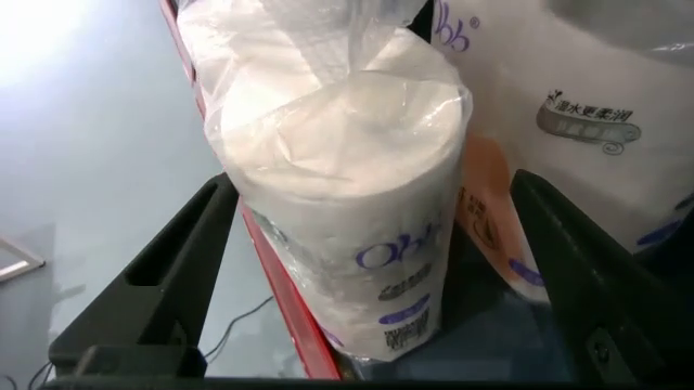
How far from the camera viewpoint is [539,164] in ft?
0.480

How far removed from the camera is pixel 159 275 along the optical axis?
0.281ft

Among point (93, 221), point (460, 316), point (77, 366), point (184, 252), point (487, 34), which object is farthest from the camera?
point (93, 221)

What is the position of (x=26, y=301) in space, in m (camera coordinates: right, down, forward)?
(-1.184, 0.406, 1.323)

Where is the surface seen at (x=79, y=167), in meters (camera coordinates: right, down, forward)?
(-1.194, -0.119, 1.601)

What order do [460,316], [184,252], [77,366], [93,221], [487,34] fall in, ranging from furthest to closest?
[93,221], [460,316], [487,34], [184,252], [77,366]

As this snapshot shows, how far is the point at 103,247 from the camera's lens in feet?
4.577

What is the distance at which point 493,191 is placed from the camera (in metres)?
0.177

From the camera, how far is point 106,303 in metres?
0.074

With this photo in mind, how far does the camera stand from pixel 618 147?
0.123 metres

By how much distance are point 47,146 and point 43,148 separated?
0.053 feet

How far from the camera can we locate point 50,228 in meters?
1.468

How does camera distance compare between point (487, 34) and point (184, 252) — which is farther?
point (487, 34)

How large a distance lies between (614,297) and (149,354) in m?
0.095

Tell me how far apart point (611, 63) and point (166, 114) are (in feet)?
6.241

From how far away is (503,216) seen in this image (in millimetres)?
177

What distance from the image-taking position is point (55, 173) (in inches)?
62.59

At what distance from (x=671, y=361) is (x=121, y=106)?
2091 mm

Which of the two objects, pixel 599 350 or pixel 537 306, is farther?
pixel 537 306

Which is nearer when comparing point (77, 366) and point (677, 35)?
point (77, 366)

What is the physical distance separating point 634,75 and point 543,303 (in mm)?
129

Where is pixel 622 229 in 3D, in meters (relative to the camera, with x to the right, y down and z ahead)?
(0.113, 0.014, 0.141)

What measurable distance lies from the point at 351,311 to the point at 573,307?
0.072 meters
